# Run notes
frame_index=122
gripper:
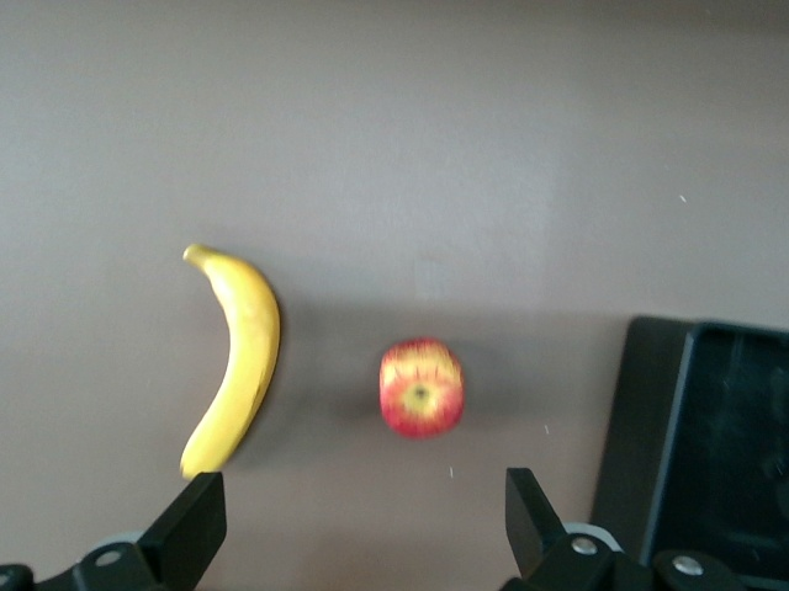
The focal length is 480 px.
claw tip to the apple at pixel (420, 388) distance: 7.2 inches
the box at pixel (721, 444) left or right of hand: Right
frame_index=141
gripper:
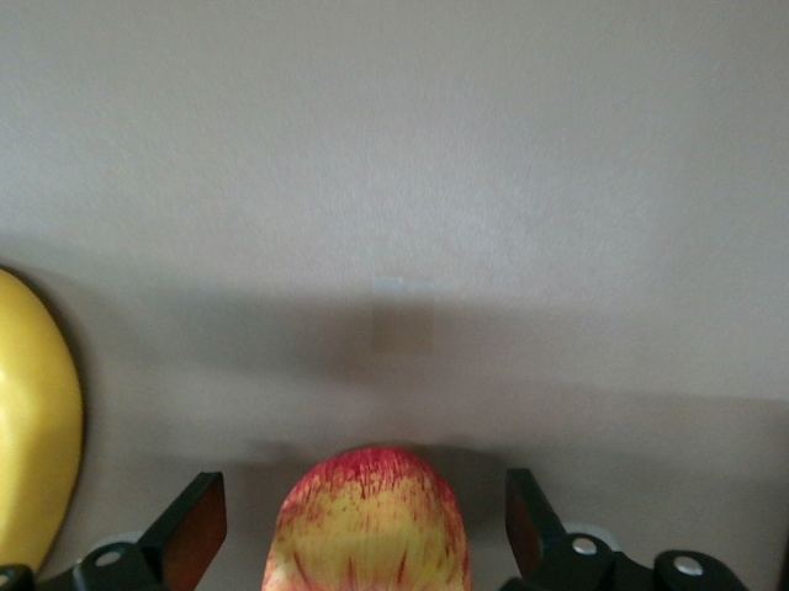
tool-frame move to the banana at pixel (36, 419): 4.6 inches left, 0.8 inches up, 0.1 inches forward
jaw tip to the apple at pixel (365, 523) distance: 1.0 inches
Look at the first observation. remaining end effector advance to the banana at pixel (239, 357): 8.2 inches
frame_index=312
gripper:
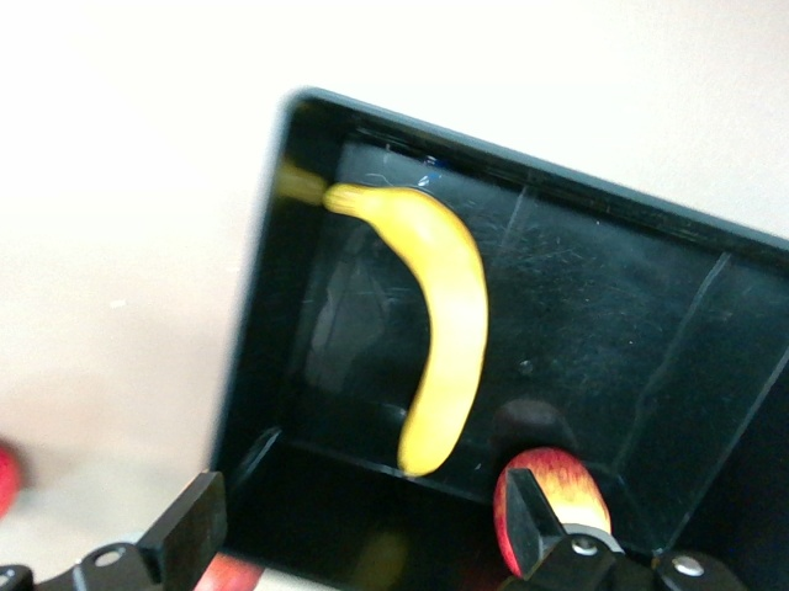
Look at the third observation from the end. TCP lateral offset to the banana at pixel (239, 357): 4.5 inches left
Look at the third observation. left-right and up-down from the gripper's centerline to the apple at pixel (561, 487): 4.2 inches right, 2.3 inches down
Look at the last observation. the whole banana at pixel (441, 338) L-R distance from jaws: 1.4 inches right
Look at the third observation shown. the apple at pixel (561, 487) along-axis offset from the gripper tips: 4.5 inches
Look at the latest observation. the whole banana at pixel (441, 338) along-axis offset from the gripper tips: 4.5 inches
